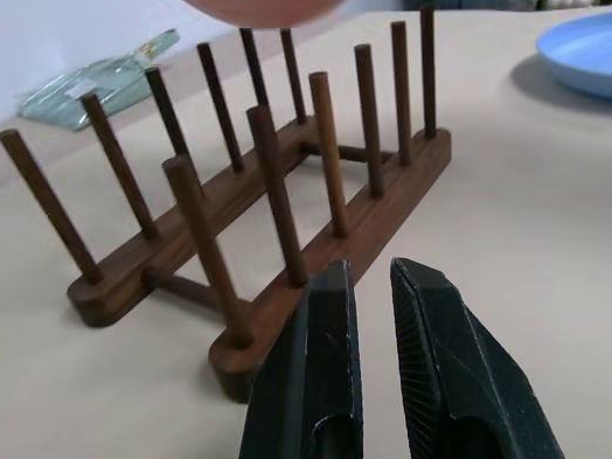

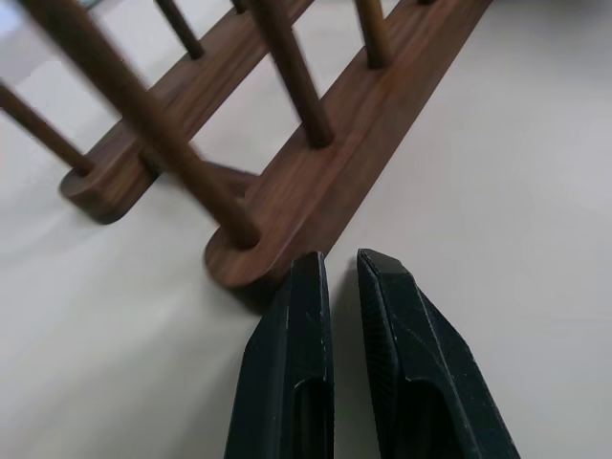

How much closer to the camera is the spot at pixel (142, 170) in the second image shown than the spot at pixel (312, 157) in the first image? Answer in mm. 174 millimetres
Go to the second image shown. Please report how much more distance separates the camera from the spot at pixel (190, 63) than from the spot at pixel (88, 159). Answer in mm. About 29 millimetres
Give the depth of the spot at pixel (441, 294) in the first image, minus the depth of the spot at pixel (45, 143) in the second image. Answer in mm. -63 millimetres
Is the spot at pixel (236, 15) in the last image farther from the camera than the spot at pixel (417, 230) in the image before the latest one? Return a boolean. False
